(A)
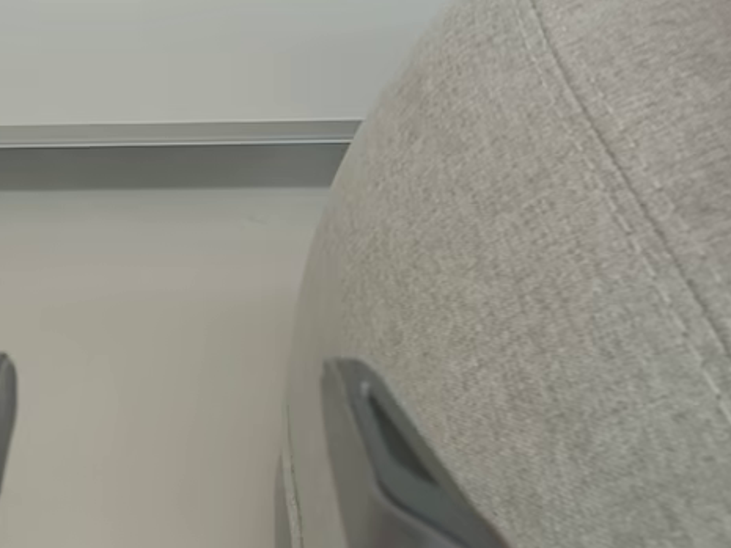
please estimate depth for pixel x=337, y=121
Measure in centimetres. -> 61.1 cm
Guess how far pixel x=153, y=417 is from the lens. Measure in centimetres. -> 48.7 cm
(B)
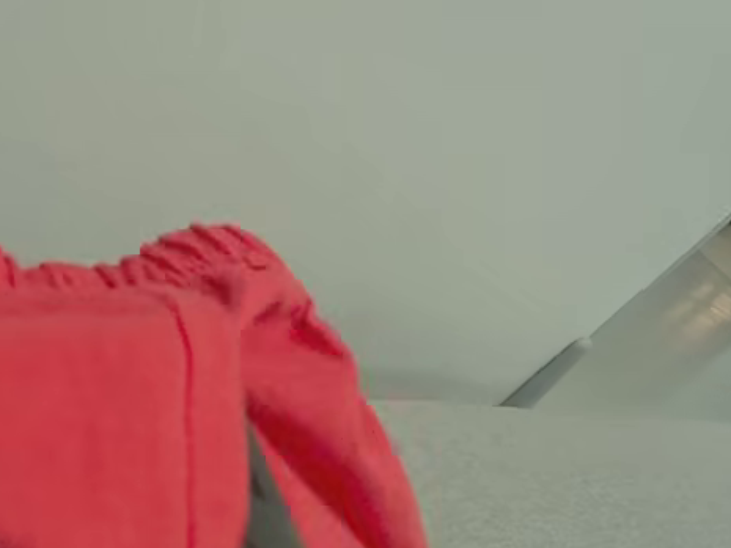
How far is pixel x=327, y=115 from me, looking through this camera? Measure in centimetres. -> 60.1 cm
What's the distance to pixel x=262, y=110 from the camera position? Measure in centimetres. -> 56.1 cm
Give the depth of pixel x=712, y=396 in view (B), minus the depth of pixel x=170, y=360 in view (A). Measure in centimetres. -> 209.2 cm
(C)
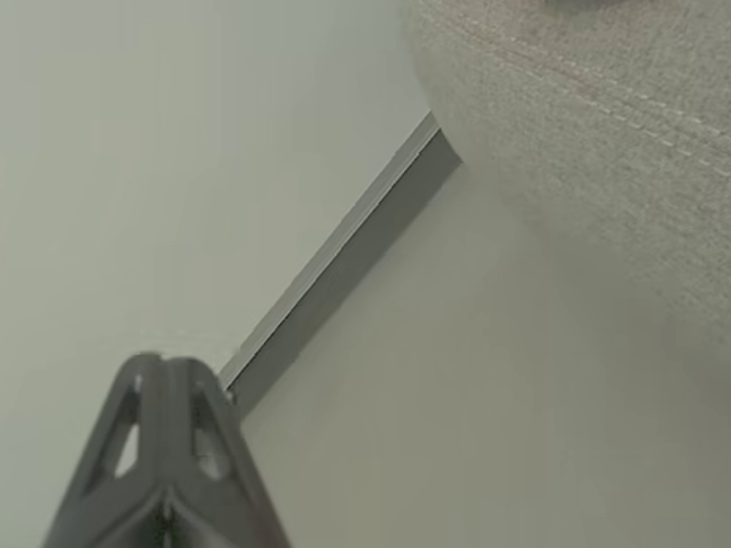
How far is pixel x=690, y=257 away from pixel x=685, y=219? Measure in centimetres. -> 1.2 cm
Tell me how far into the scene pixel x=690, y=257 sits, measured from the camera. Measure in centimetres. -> 25.4 cm
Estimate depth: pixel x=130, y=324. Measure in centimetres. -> 72.4 cm
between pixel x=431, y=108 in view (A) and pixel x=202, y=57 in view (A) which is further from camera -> pixel x=202, y=57 in view (A)
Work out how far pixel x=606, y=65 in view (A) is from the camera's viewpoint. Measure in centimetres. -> 20.8 cm
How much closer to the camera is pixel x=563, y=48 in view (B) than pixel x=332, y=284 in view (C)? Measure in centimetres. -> 16.8 cm
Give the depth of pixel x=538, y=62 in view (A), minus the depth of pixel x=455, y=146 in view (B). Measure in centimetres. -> -48.7 cm
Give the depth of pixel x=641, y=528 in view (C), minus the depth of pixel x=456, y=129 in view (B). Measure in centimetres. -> -14.7 cm
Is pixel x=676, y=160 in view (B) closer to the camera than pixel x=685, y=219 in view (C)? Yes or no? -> no
